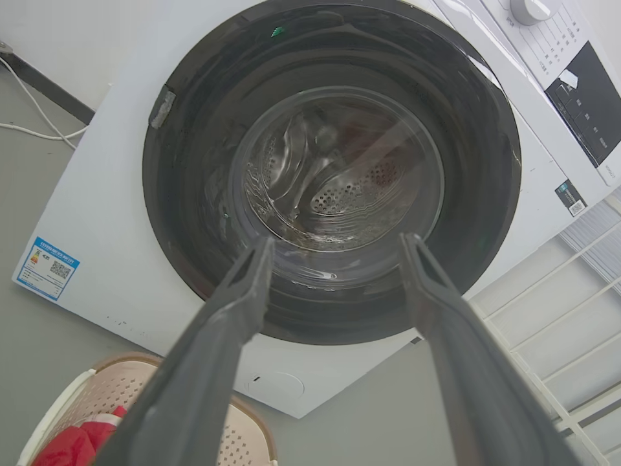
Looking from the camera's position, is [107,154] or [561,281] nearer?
[107,154]

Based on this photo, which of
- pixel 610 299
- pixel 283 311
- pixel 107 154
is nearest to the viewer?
pixel 107 154

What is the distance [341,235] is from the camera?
0.540m

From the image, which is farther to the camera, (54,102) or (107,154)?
(54,102)

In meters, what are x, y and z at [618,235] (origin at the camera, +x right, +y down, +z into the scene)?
(1.743, 0.020, 1.603)

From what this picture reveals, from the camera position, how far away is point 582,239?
5.441 feet

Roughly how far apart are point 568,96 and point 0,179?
3.409 feet

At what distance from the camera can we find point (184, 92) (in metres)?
0.361

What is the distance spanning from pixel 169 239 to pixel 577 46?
1.947 feet

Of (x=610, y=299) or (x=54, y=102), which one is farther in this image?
(x=610, y=299)

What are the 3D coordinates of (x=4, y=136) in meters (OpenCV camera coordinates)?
(-0.716, -0.225, 0.775)

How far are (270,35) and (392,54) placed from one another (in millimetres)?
133

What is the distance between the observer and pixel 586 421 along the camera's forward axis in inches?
66.04

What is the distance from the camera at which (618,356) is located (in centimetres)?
160.3

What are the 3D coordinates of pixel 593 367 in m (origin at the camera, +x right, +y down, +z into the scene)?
(1.630, 0.783, 1.662)

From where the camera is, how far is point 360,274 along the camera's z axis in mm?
537

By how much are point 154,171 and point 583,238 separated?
215.2 centimetres

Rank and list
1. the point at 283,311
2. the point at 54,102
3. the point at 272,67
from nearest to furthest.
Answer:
1. the point at 272,67
2. the point at 283,311
3. the point at 54,102

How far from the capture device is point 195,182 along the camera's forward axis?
16.93 inches

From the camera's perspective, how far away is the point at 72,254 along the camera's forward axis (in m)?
0.516

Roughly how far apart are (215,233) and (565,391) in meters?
2.280

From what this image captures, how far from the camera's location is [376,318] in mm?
521

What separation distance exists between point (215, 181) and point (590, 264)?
212.3cm
